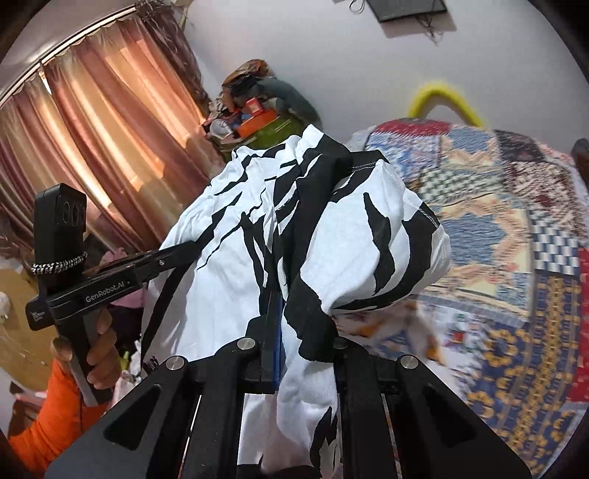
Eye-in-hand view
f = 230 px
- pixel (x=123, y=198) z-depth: 1264 millimetres
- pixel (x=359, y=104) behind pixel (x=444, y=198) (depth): 839 millimetres
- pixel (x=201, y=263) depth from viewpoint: 184 millimetres
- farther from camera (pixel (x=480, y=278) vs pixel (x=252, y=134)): pixel (x=252, y=134)
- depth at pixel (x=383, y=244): 79 millimetres
